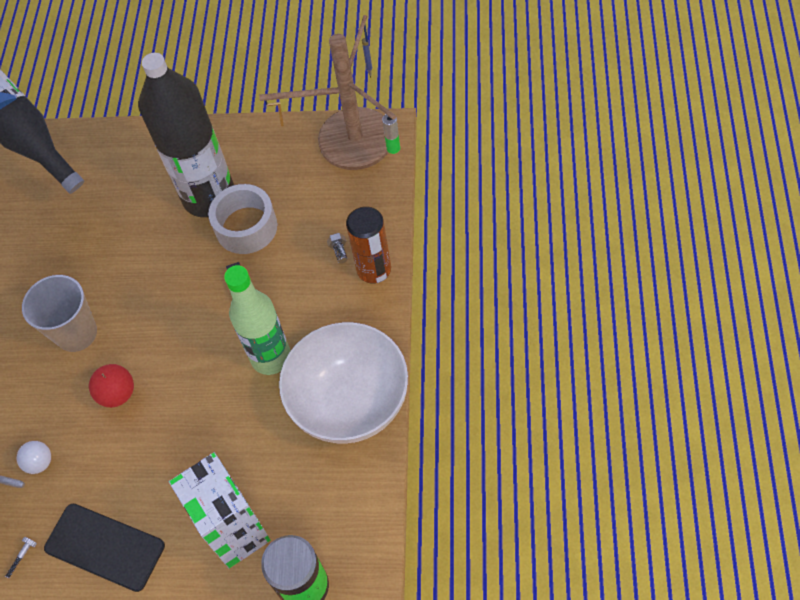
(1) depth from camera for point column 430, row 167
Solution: ~2.40 m
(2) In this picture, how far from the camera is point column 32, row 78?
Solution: ~2.63 m
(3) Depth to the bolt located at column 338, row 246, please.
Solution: ~1.57 m
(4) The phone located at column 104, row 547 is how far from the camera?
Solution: ~1.39 m
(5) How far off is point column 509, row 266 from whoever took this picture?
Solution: ~2.26 m
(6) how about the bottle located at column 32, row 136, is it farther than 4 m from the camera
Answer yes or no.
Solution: no
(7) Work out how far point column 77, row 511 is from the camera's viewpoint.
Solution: ~1.41 m
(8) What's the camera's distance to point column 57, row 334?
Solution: ~1.47 m
